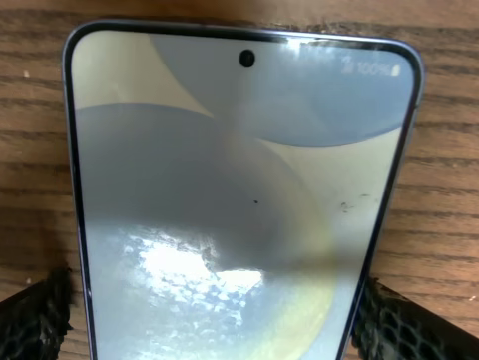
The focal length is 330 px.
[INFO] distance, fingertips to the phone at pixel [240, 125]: 51mm
